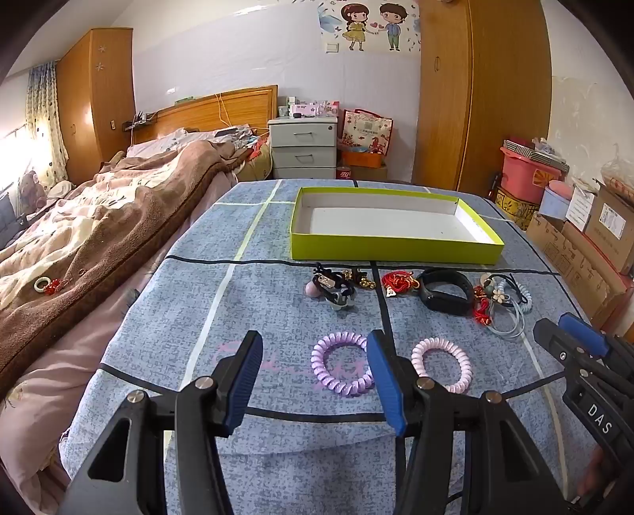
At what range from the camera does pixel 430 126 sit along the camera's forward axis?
1209 millimetres

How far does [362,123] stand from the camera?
4.654 feet

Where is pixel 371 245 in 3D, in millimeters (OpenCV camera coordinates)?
(62, -29, 255)

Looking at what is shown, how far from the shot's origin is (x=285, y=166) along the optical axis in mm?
1370

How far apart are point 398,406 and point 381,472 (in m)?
0.086

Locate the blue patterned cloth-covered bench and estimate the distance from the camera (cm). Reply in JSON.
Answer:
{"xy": [254, 309], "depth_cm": 21.8}

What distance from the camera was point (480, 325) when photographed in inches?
7.58

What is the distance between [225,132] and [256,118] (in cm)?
26.3

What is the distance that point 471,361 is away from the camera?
16.3 cm

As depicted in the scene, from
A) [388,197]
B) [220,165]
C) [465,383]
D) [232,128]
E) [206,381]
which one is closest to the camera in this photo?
[206,381]

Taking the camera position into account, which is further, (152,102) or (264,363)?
(152,102)

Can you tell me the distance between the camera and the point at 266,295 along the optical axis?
0.230 m

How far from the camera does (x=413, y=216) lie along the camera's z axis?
1.172 feet

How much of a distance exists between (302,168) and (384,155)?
644 mm

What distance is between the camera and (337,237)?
250 millimetres

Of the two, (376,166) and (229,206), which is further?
(376,166)

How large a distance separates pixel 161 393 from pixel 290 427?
10.2 centimetres

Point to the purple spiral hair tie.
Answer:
(343, 363)

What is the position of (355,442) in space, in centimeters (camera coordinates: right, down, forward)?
(2.6, 10.5, 12.2)
